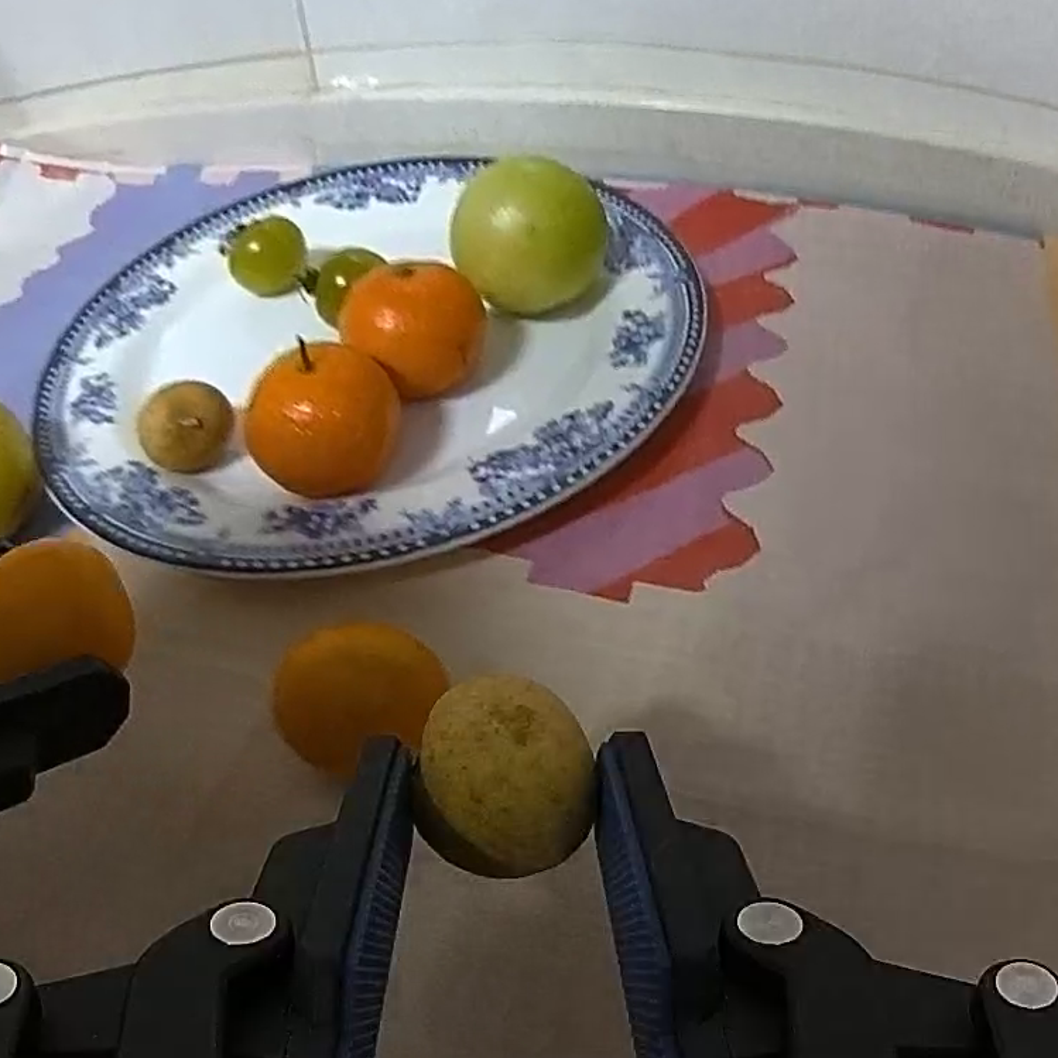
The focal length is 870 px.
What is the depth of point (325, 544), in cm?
20.2
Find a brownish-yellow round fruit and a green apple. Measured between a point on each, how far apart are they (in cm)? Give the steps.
Brownish-yellow round fruit: pixel (188, 415), depth ≈ 22.4 cm
Green apple: pixel (526, 225), depth ≈ 24.4 cm
Offset across the image ≈ 10.9 cm
Depth offset = 24.4 - 22.4 = 2.0 cm
Straight-line distance = √(offset across the image² + depth offset²) = √(10.9² + 2.0²) = 11.1 cm
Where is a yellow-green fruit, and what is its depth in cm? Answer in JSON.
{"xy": [509, 791], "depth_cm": 10.6}
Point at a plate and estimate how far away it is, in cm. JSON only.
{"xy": [572, 390], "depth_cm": 23.8}
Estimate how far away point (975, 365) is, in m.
0.24
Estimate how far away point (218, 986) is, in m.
0.07
